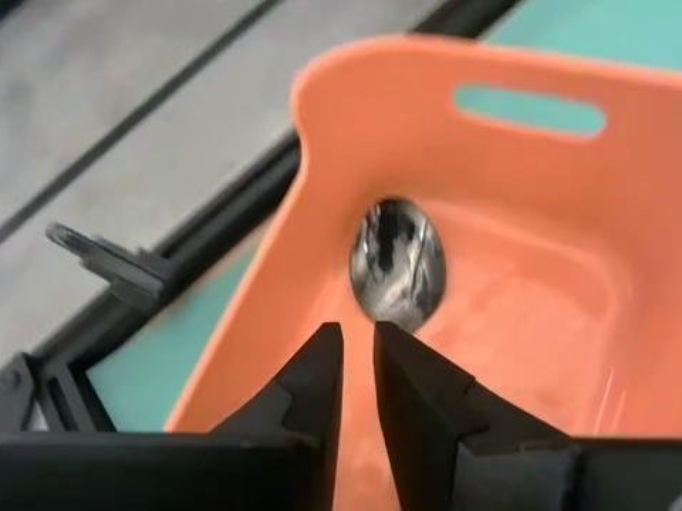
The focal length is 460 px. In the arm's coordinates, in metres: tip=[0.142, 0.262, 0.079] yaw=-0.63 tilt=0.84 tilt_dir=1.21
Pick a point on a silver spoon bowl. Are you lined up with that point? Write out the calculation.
Silver spoon bowl: at (395, 259)
Going straight down, the gripper lands at: (398, 396)
Offset right in the picture ≈ 0.006 m
Offset up in the picture ≈ 0.049 m
Picture right, in the arm's axes = (cos(yaw), sin(yaw)) = (cos(-0.63), sin(-0.63)) = (0.808, -0.589)
Picture up, in the arm's axes = (-sin(yaw), cos(yaw)) = (0.589, 0.808)
Move = offset right × picture right + offset up × picture up = 0.006 × (0.808, -0.589) + 0.049 × (0.589, 0.808) = (0.034, 0.036) m
New position = tip + move = (0.142, 0.262) + (0.034, 0.036) = (0.176, 0.298) m
Distance to move = √(0.034² + 0.036²) = 0.050 m
Lined up (within 0.02 m)? 0.050 ≥ 0.02, so no
